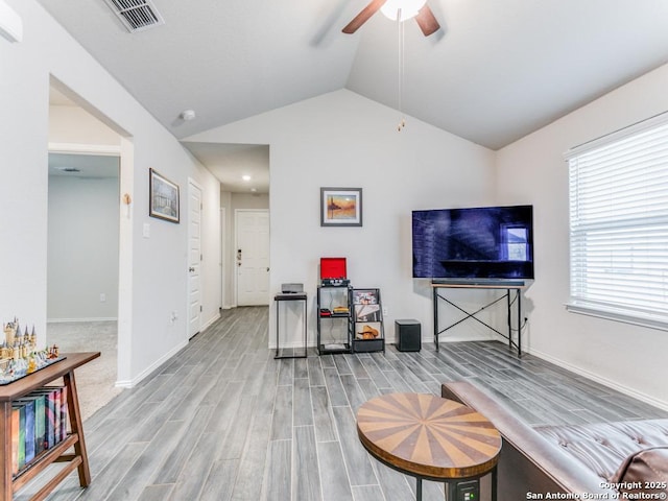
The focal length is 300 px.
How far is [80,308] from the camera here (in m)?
5.12

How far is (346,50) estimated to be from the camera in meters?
3.08

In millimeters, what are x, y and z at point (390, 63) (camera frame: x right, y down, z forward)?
(599, -1973, 3152)

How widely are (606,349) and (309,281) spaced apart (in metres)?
2.96

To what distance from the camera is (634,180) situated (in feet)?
7.95

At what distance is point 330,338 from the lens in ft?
12.5

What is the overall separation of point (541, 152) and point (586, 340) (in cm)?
199

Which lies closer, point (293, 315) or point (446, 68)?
point (446, 68)

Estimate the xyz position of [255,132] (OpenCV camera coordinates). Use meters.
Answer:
(-0.98, -1.48, 3.74)

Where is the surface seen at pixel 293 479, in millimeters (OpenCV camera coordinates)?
(-206, 1174, 1534)

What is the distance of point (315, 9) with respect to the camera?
7.95ft

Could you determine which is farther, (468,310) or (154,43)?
(468,310)

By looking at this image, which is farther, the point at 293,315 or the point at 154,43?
the point at 293,315

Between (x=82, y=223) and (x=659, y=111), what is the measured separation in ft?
24.0

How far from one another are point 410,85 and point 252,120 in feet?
6.36

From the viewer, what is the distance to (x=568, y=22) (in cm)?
214

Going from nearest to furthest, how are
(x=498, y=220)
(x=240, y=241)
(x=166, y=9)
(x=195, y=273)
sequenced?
1. (x=166, y=9)
2. (x=498, y=220)
3. (x=195, y=273)
4. (x=240, y=241)

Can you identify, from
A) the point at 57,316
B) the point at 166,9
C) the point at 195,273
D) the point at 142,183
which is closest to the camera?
the point at 166,9

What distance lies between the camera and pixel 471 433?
3.04 feet

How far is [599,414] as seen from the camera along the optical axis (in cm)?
211

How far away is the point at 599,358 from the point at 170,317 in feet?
14.0

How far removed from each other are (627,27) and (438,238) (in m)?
2.19

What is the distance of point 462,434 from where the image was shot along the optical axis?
92cm
